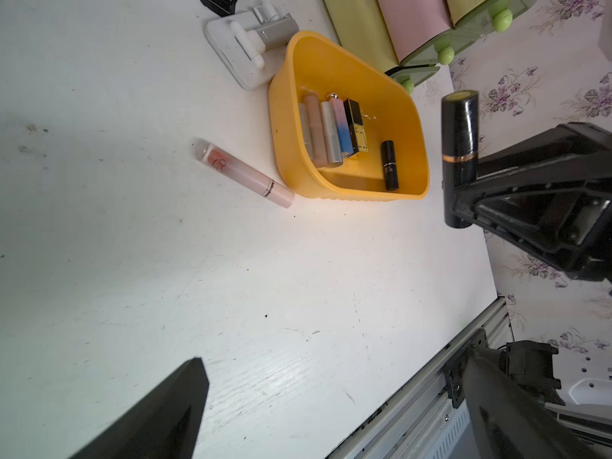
To center the white holder @ [244, 52] on the tool axis, the gripper moves 10.1 cm left and 11.8 cm up.
The forward offset of the small black lipstick @ [389, 164] from the gripper's fingertips along the tool axis is 34.2 cm.
From the hand's current position, the small black lipstick @ [389, 164] is to the right.
To be level with the white holder @ [244, 52], the gripper must still advance 24.6 cm.
